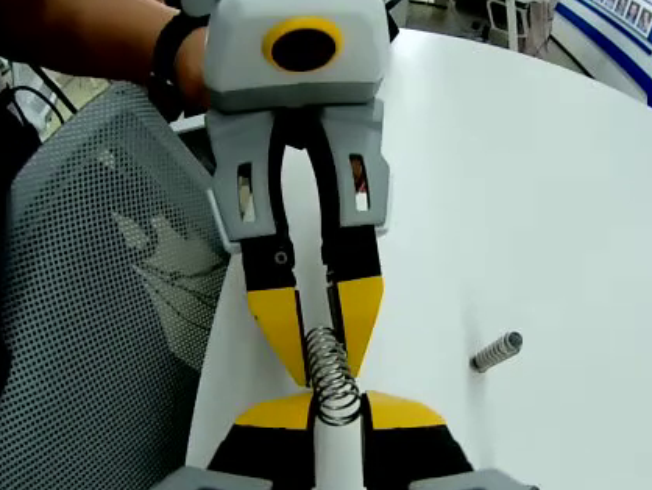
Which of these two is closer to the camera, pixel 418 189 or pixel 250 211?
pixel 250 211

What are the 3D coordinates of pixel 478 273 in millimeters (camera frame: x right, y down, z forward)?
(129, 25, 258)

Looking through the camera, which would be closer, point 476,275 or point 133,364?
point 133,364

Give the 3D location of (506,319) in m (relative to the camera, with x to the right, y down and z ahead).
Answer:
(0.146, 0.061, 0.235)

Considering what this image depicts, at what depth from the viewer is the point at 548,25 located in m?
1.576

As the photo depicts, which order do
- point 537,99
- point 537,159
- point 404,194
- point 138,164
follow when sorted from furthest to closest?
point 537,99
point 537,159
point 404,194
point 138,164

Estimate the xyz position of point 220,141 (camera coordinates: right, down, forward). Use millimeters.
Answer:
(-47, -46, 137)

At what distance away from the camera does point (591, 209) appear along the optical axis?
29.7 cm

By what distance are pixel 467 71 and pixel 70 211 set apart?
0.565 metres

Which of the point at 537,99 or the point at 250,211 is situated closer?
the point at 250,211

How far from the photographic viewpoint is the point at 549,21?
153.9 centimetres

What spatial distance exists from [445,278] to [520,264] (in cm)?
7.9

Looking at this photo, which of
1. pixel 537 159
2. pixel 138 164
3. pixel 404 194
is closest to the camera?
pixel 138 164

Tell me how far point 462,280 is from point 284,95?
0.670 feet

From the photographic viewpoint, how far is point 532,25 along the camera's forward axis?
158.7 cm

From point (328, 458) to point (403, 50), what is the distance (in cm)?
58.5

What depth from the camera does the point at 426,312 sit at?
242 mm

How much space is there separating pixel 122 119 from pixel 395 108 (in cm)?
31.7

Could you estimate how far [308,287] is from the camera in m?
0.256

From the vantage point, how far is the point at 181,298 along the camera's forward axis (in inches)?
9.78

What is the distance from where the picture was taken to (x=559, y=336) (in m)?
0.223

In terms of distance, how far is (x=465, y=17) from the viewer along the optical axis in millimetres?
1847

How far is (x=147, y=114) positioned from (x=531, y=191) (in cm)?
37.7
